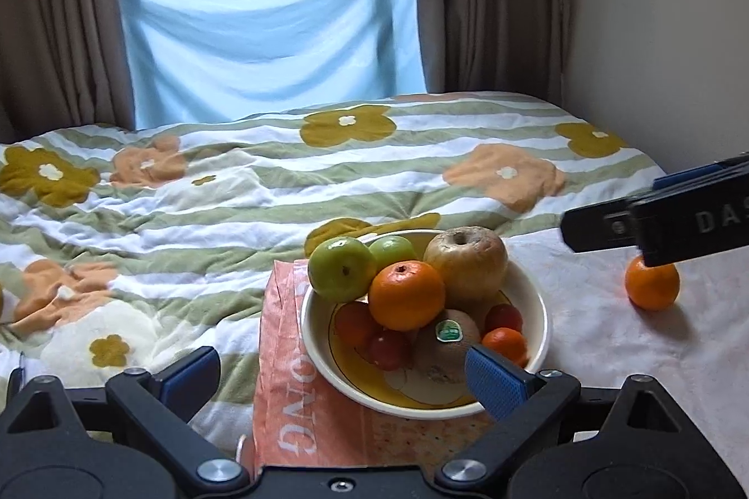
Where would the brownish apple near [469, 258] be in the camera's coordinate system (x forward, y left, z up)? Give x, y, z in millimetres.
(310, -99, -1)

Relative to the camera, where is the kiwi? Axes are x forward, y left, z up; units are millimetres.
(274, -67, -68)

